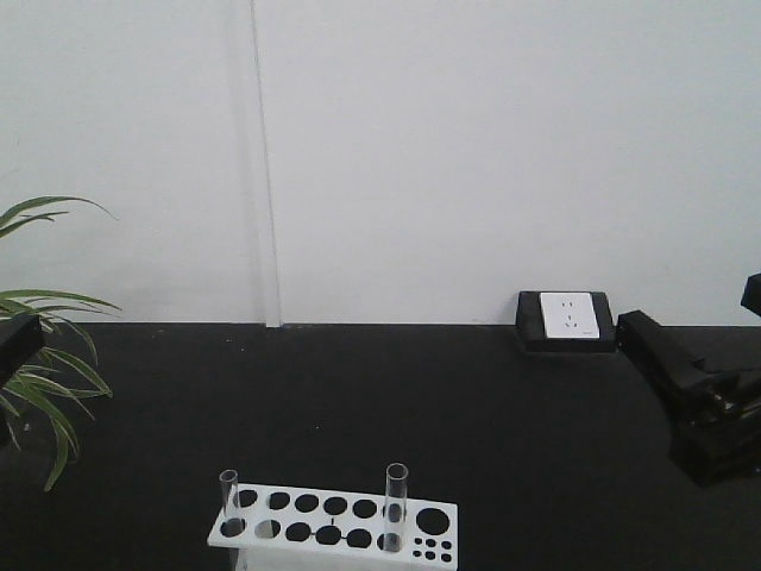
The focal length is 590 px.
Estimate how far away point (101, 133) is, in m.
0.92
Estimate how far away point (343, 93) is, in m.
0.89
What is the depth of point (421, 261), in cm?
100.4
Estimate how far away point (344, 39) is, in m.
0.86
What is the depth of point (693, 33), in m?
0.84
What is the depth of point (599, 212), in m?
0.96
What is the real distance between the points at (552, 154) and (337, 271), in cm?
40.3
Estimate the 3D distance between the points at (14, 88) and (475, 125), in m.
0.70
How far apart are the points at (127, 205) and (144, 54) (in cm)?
24.6
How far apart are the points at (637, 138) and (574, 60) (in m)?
0.16
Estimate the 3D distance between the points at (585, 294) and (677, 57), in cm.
39.0
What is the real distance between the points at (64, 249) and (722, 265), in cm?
112.7
